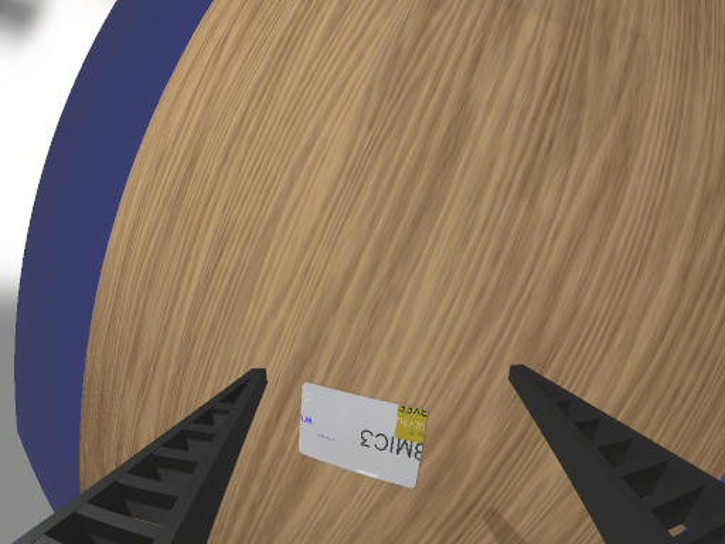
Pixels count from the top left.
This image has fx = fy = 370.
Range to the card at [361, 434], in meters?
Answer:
0.217m
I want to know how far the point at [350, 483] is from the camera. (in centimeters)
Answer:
21.8cm
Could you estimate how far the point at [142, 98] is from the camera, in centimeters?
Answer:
189.0cm
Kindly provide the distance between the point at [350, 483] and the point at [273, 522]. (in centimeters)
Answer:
9.0cm
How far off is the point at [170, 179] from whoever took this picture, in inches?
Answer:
12.6in
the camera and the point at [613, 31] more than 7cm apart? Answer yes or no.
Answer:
yes
